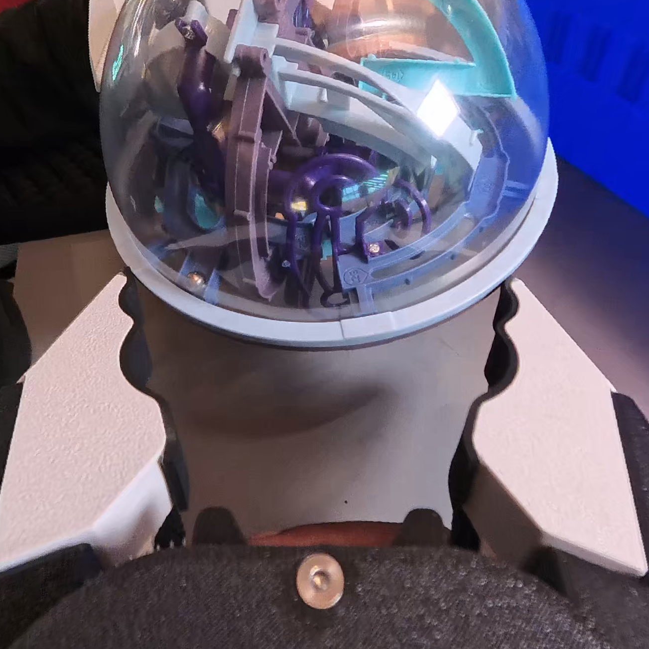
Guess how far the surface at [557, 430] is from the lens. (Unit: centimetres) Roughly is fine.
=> 8
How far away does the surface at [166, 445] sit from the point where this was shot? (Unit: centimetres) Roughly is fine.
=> 7
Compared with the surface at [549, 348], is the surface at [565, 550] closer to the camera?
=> yes
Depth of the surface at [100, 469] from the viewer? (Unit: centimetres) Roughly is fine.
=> 7
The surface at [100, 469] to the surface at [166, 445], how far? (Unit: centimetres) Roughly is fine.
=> 1
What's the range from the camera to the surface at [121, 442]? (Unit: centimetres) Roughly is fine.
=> 7
